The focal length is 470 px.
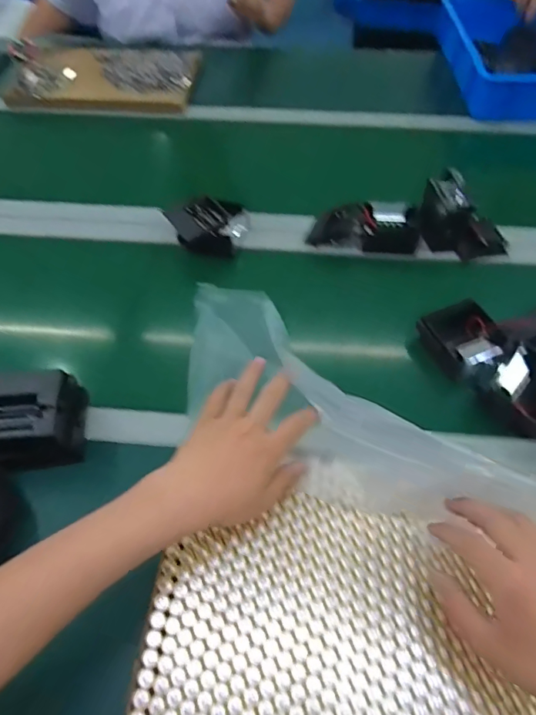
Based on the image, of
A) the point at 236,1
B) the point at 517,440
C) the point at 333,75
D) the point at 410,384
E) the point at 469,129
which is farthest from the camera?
the point at 333,75

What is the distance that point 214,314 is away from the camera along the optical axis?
47.3 centimetres

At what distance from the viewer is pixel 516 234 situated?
79.4 cm

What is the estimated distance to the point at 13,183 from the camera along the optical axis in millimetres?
1245

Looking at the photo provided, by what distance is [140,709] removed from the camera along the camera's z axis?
381 mm

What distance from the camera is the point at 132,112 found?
3.241 feet

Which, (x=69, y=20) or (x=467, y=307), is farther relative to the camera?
(x=69, y=20)

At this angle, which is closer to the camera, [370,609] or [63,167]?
[370,609]

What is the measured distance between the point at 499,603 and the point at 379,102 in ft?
4.727

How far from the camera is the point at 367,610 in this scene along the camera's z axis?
417 mm

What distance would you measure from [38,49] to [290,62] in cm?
63.0

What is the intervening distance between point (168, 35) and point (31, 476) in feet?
3.637

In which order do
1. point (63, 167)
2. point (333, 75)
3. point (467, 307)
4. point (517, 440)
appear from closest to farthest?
point (517, 440) < point (467, 307) < point (63, 167) < point (333, 75)

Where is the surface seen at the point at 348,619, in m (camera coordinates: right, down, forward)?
(0.071, 0.230, 0.413)

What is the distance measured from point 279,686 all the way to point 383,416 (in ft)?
0.783

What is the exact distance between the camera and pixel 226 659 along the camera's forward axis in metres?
0.398

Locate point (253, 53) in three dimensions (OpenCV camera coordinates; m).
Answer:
(-0.033, -0.707, 1.098)

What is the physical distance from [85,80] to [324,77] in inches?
27.05

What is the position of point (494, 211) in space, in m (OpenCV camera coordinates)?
(0.570, -0.367, 1.185)

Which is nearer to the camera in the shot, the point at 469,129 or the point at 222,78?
the point at 469,129

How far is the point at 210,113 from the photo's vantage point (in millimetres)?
1004

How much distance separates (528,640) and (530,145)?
1015mm

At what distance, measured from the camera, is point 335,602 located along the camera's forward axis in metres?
0.422
